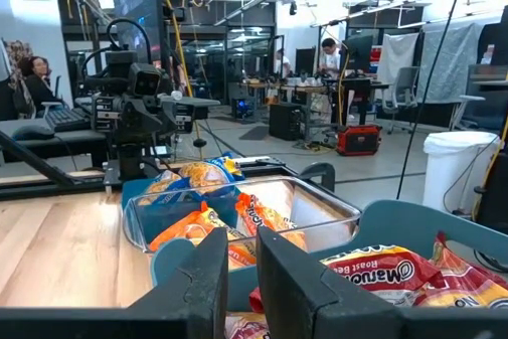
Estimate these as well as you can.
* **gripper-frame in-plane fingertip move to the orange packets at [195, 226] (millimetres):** 34 to the left / 132 down
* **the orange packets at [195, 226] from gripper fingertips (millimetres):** 289
